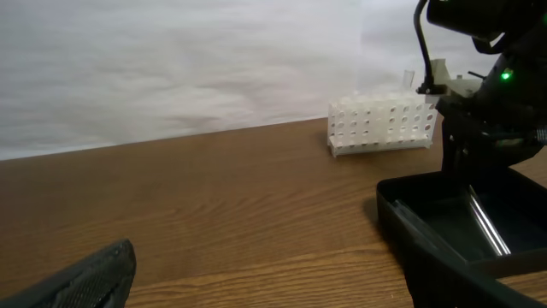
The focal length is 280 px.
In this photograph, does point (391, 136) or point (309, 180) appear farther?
point (391, 136)

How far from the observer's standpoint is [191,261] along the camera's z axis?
0.320 meters

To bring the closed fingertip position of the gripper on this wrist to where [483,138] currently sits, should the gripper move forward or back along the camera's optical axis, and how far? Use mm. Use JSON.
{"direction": "forward", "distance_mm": 148}

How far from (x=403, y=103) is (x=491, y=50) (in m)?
0.209

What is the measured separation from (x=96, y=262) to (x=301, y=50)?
0.571 m

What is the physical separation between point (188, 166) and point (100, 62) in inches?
10.56

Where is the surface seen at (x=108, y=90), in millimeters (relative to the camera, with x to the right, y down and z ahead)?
(-321, -131, 559)

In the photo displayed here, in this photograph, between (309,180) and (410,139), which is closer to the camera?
(309,180)

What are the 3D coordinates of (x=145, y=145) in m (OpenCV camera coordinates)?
(-0.267, -0.021, 0.606)

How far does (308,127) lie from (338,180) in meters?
0.206

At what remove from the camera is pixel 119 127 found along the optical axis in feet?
1.968

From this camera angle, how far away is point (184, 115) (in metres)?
0.609

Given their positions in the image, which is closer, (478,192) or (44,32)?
(478,192)

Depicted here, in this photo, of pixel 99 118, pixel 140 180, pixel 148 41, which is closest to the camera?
pixel 140 180

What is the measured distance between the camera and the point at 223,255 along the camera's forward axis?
0.324 m

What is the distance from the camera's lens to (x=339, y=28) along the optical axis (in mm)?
569

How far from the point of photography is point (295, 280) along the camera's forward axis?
0.286 m

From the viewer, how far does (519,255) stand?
0.262m

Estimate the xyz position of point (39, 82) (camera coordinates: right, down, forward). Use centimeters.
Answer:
(-44.2, -14.0, 53.3)

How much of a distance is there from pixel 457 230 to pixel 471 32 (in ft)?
0.717

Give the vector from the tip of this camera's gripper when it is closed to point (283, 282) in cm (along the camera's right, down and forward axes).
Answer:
(1.6, 9.7, 18.9)

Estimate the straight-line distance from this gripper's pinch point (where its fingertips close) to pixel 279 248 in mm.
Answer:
242

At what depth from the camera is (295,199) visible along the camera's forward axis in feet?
1.323

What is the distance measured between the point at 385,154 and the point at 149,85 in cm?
48.0

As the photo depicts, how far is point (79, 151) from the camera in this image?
60.7cm

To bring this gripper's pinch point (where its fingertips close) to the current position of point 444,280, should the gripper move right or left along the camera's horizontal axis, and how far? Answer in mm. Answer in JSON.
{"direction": "right", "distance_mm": 47}

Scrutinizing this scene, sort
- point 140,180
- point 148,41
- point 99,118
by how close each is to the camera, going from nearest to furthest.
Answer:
point 140,180 → point 148,41 → point 99,118
